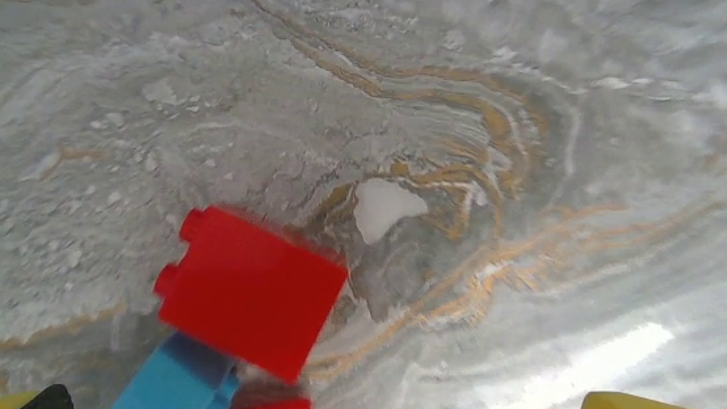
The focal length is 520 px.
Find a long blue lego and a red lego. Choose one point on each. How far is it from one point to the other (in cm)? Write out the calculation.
Long blue lego: pixel (183, 389), depth ≈ 12.9 cm
Red lego: pixel (252, 292), depth ≈ 12.7 cm
Difference in the image plane ≈ 3.0 cm
Depth difference = 12.9 - 12.7 = 0.2 cm
Total distance = sqrt(difference in the image plane^2 + depth difference^2) = sqrt(3.0^2 + 0.2^2) = 3.0 cm
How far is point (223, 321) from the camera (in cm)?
12.8
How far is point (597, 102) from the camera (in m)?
0.152
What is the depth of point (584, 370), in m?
0.157
